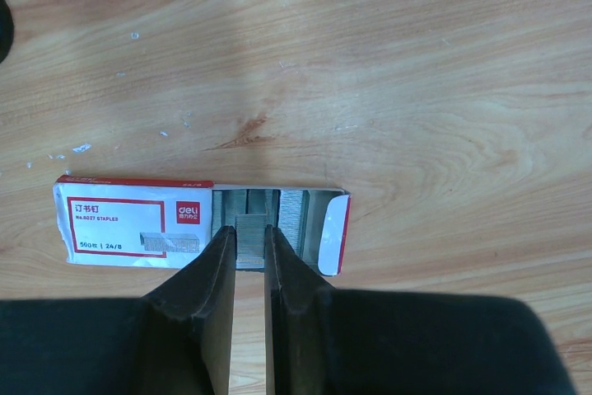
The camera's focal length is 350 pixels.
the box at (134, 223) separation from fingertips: 4 centimeters
